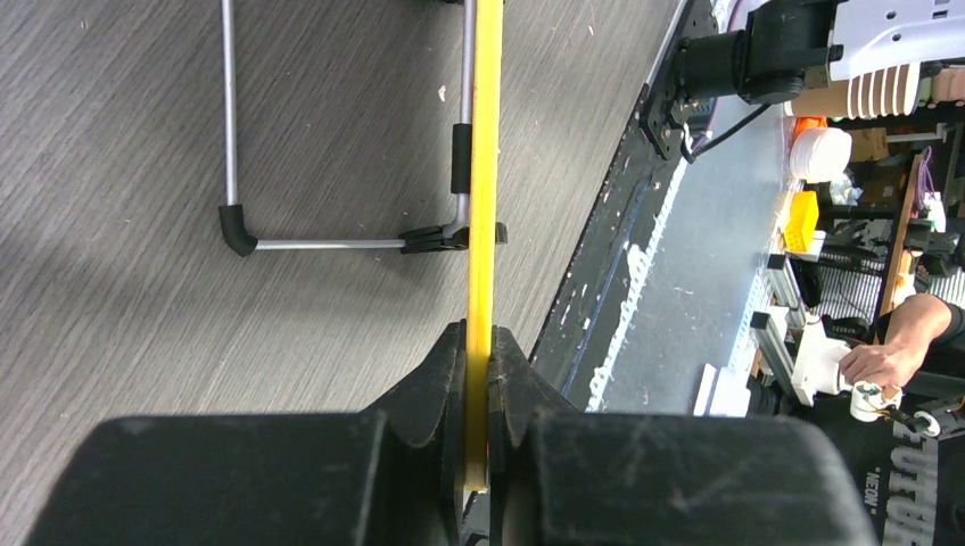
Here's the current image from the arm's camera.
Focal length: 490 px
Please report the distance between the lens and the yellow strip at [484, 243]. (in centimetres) 11.3
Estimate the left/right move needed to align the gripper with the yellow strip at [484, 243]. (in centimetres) 0.3 to the right
